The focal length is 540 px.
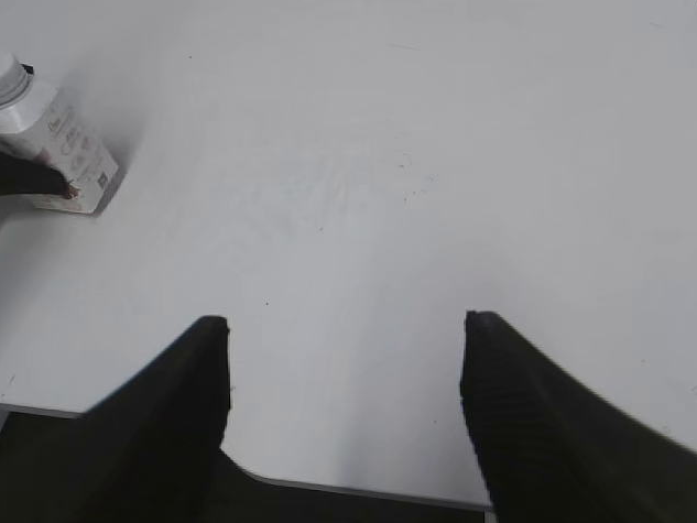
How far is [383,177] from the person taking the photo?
45.3cm

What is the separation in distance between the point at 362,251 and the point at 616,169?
0.731 feet

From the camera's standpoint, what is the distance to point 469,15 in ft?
1.912

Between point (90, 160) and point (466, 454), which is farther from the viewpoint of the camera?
point (90, 160)

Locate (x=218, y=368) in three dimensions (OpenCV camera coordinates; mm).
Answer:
(-26, 22, 111)

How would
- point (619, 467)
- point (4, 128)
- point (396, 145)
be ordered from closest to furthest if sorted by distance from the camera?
point (619, 467) → point (4, 128) → point (396, 145)

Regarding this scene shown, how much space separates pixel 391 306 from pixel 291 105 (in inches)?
9.46

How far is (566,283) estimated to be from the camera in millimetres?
385

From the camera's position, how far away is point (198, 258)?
415 millimetres

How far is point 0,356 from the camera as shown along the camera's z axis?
1.232ft

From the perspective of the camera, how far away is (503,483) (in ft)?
0.324

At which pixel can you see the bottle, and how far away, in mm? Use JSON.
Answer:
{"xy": [65, 152], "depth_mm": 406}

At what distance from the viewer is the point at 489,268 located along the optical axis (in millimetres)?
396

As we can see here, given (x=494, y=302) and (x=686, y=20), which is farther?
(x=686, y=20)

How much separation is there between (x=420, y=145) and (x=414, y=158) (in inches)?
0.61

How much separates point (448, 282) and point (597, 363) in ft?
0.356

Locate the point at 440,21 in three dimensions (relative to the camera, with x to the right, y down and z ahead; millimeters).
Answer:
(100, -260, 579)

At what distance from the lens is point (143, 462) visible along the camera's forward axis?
75mm
